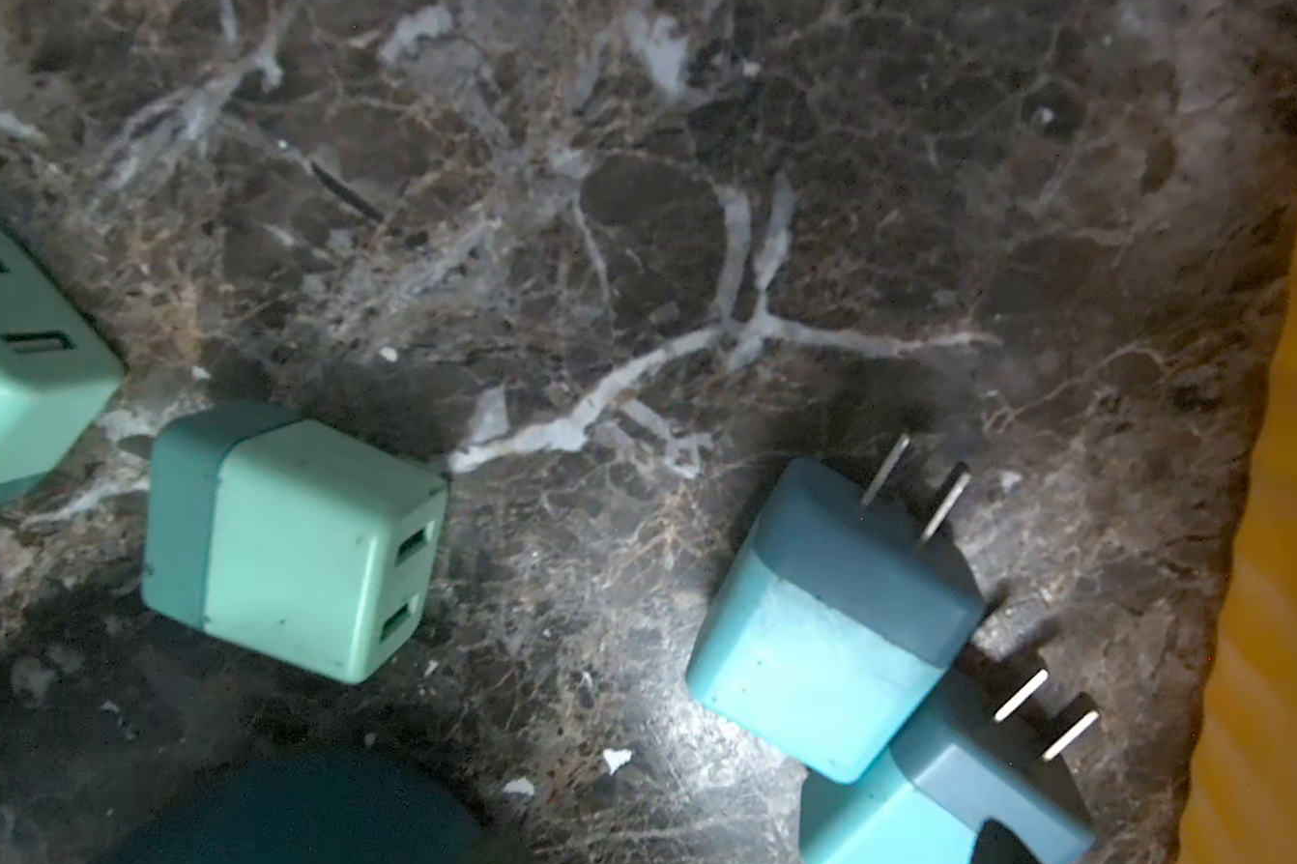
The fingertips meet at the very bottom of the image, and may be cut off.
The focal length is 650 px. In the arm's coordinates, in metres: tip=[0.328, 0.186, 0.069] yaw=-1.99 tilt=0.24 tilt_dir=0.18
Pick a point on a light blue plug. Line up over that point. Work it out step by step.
Light blue plug: pixel (843, 618)
Where the gripper would land: (766, 706)
Offset right in the picture ≈ 0.013 m
Offset up in the picture ≈ 0.019 m
Picture right, in the arm's axes = (cos(yaw), sin(yaw)) = (cos(-1.99), sin(-1.99)) = (-0.407, -0.913)
Picture up, in the arm's axes = (-sin(yaw), cos(yaw)) = (0.913, -0.407)
Move = offset right × picture right + offset up × picture up = 0.013 × (-0.407, -0.913) + 0.019 × (0.913, -0.407) = (0.012, -0.020) m
New position = tip + move = (0.328, 0.186) + (0.012, -0.020) = (0.340, 0.166) m
Distance to move = √(0.012² + (-0.020)²) = 0.023 m
Already lined up (within 0.02 m)? 0.023 ≥ 0.02, so no
